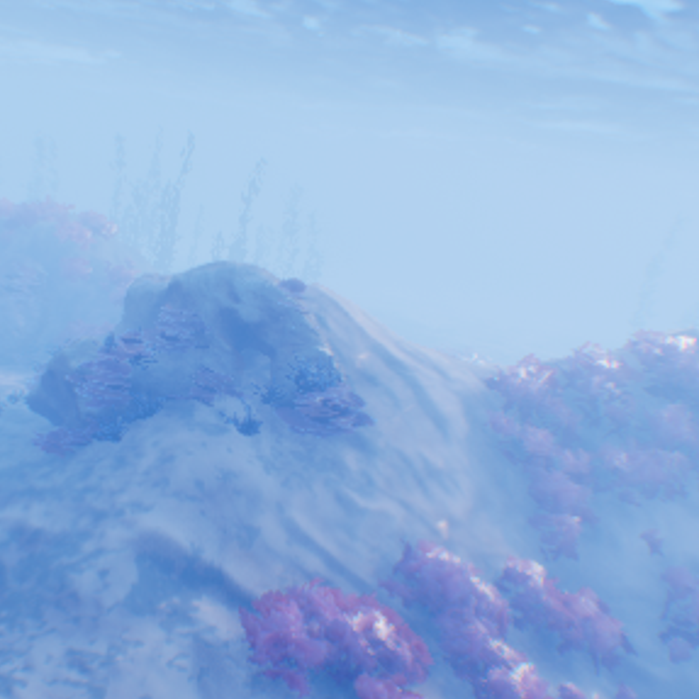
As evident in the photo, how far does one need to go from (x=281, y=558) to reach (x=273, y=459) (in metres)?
1.96

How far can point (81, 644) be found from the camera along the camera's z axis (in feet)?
31.3

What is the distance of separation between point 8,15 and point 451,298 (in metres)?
41.7

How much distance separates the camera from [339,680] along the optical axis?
9837 mm

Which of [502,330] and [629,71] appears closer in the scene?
[629,71]

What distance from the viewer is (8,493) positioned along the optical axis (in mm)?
12317

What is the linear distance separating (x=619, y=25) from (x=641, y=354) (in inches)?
448

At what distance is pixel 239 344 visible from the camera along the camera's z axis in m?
15.2

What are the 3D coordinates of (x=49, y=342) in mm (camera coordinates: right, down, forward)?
(-9285, -224, 22728)

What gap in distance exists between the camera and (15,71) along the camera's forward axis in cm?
6683

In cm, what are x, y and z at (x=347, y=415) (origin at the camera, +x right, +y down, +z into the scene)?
(-15, 112, 1344)

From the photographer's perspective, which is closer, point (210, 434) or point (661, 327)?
point (210, 434)

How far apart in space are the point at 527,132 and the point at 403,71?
18943 millimetres

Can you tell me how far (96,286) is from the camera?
81.1ft

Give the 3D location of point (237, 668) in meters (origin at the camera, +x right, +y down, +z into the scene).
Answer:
(-1.46, 4.02, 9.65)

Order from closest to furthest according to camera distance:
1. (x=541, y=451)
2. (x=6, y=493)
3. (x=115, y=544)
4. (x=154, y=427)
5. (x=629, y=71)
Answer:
1. (x=115, y=544)
2. (x=6, y=493)
3. (x=154, y=427)
4. (x=541, y=451)
5. (x=629, y=71)

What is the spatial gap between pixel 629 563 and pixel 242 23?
2583 centimetres

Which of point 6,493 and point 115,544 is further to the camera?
point 6,493

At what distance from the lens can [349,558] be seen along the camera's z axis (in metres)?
12.3

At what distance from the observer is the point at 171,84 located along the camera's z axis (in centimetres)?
5783

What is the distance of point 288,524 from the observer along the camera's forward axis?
479 inches

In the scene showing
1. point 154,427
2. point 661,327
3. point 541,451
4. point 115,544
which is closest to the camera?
point 115,544

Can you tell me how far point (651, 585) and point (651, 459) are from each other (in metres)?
2.73
